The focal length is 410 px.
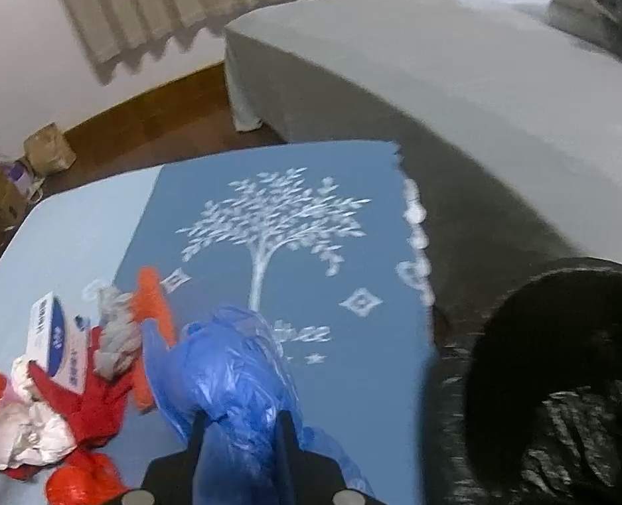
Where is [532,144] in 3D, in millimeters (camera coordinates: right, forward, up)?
(363, 579, 187)

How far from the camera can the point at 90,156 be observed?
197.7cm

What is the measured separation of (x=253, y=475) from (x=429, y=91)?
804 mm

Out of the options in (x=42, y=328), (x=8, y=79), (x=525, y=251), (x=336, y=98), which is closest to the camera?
(x=42, y=328)

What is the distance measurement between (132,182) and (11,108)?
1858 millimetres

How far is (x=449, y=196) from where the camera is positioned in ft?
2.364

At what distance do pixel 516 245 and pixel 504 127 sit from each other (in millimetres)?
206

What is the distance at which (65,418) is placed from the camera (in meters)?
0.270

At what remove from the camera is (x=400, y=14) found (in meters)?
1.254

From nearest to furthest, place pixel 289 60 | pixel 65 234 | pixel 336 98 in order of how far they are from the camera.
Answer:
1. pixel 65 234
2. pixel 336 98
3. pixel 289 60

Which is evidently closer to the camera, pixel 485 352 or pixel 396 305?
pixel 485 352

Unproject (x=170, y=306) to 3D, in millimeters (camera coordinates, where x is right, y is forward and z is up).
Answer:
(-137, 380, -51)

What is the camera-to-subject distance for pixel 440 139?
2.224ft

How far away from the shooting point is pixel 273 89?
1.404 meters

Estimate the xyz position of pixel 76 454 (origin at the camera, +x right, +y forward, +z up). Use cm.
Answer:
(-18.6, 25.7, -15.8)

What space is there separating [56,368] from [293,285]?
0.228m

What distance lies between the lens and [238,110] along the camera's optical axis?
1.730m

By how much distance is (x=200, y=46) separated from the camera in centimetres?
201.3

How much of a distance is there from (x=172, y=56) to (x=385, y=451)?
7.401ft

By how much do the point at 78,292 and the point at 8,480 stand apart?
23.0 cm

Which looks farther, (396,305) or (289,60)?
(289,60)

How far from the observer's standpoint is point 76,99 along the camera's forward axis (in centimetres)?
185.3

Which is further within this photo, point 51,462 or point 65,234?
point 65,234
